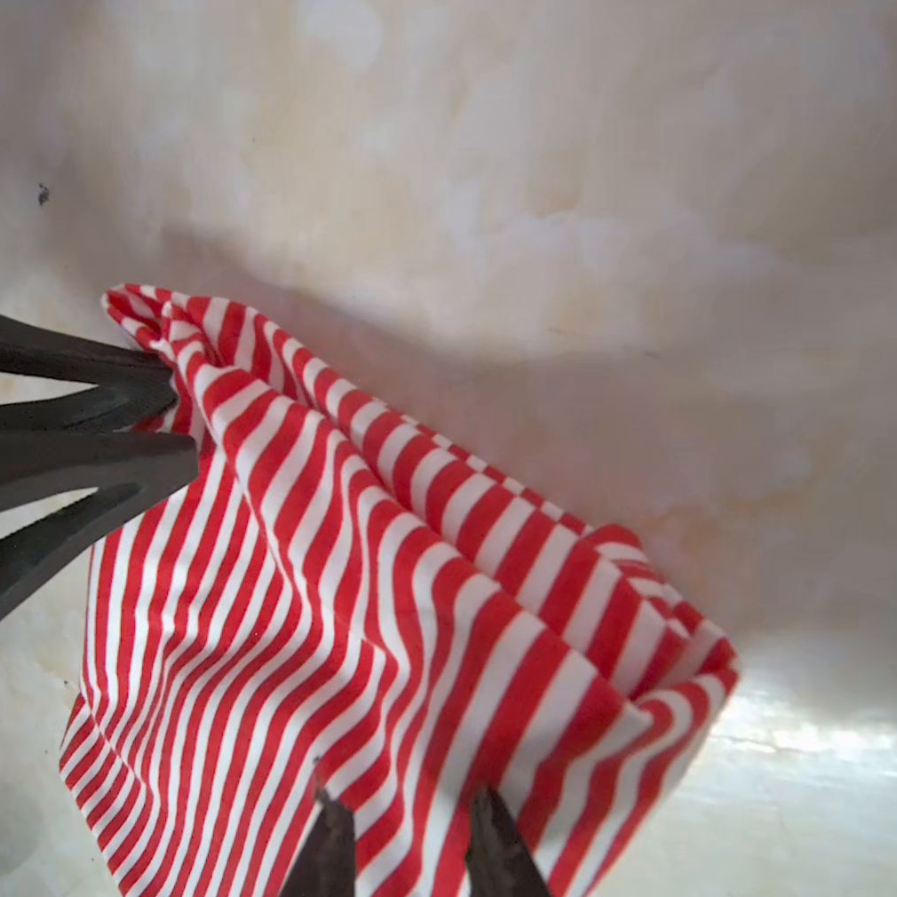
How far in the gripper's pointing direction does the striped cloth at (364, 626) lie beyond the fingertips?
Approx. 0.04 m.

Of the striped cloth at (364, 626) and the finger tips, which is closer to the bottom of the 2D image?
The finger tips.

